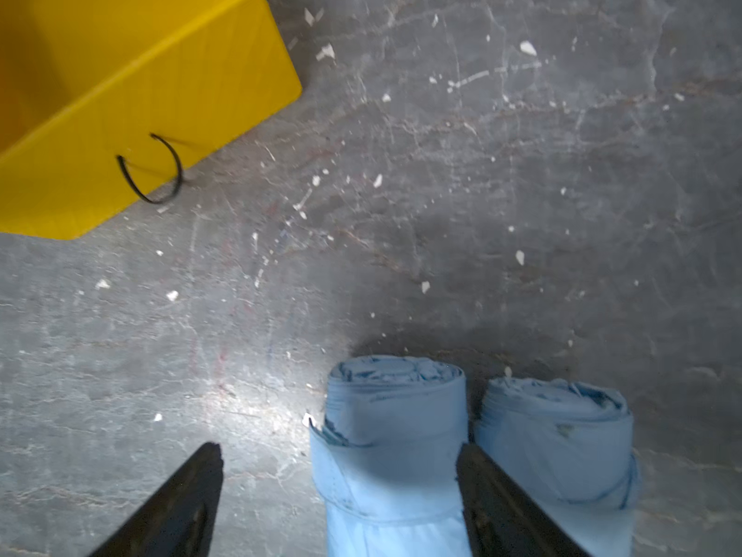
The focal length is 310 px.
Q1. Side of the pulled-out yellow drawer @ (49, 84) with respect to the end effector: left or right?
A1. left

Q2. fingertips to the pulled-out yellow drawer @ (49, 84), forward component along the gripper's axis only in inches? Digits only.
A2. 7.4

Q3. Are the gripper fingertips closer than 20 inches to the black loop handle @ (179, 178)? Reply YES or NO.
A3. YES

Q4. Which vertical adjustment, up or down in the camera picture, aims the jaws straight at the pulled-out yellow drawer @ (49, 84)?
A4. up

